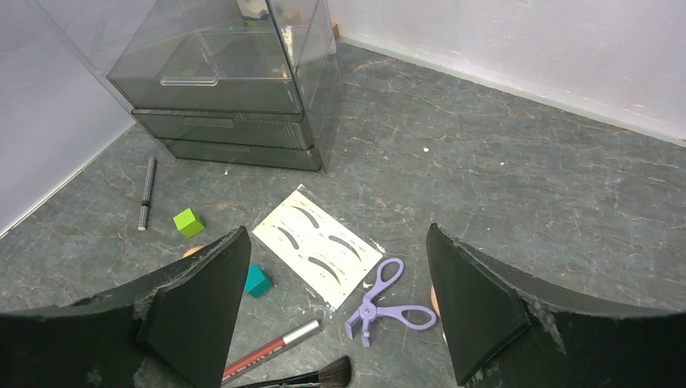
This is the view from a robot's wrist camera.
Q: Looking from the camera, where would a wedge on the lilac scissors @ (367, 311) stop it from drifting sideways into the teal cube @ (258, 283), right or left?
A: left
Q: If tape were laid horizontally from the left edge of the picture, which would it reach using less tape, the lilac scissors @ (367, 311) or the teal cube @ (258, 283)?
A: the teal cube
